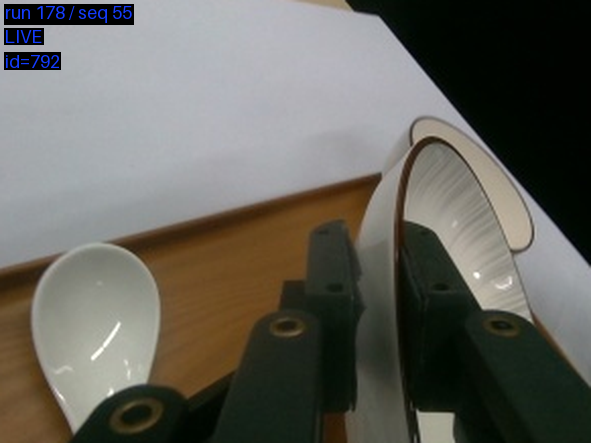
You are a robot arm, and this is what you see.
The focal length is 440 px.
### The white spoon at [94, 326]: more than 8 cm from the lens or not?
Yes.

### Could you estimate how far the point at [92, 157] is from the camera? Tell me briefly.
About 22.4 cm from the camera.

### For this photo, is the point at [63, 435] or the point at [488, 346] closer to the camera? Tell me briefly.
The point at [488, 346] is in front.

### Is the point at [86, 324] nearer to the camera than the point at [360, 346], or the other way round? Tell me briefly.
It's the point at [360, 346].

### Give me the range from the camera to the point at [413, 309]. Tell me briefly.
Maybe 7.8 cm.

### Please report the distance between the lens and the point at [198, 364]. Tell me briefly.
18.8 cm from the camera.

